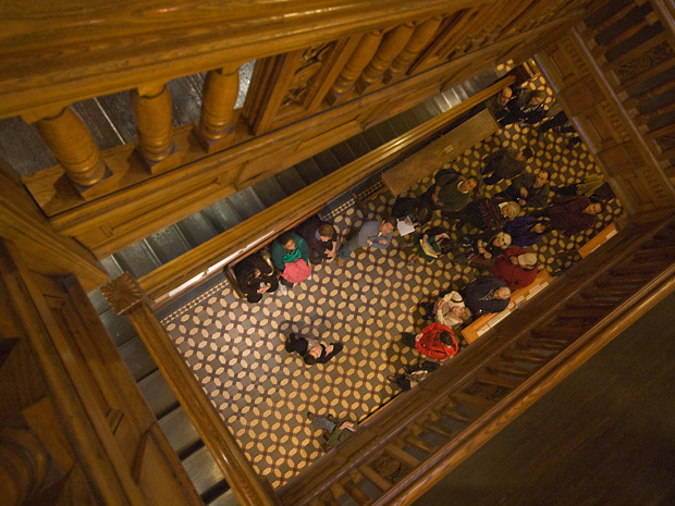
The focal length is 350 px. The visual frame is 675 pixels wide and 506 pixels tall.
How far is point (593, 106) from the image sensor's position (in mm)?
4387

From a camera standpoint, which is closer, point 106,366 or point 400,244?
point 106,366

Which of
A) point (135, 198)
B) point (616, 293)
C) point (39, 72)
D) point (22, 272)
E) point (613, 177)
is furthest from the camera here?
point (613, 177)

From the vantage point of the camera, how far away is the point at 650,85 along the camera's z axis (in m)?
3.88

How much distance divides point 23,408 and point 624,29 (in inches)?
221

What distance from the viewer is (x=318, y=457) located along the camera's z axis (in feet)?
14.6

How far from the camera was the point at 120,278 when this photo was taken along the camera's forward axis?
2301mm

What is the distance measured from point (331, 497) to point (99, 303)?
244 centimetres

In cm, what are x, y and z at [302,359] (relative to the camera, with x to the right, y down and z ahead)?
(-48, 144, 477)

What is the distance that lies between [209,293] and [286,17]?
3970 mm

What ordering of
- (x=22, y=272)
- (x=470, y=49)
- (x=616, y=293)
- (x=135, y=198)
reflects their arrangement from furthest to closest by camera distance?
1. (x=616, y=293)
2. (x=470, y=49)
3. (x=135, y=198)
4. (x=22, y=272)

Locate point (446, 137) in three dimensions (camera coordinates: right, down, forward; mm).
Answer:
(1481, -1568, 4853)

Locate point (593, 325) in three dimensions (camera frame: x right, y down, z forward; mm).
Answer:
(2000, 570, 2820)

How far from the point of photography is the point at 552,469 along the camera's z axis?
304cm

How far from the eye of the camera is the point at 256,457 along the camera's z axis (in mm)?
4346

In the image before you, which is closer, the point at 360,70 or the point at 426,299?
the point at 360,70

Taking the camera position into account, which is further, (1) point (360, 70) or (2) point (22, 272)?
(1) point (360, 70)

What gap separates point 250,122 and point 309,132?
520 millimetres

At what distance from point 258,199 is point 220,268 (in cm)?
120

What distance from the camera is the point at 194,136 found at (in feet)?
5.19

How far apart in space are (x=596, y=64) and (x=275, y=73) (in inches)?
177

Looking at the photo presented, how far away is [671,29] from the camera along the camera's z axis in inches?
131

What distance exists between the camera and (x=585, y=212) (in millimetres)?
5323
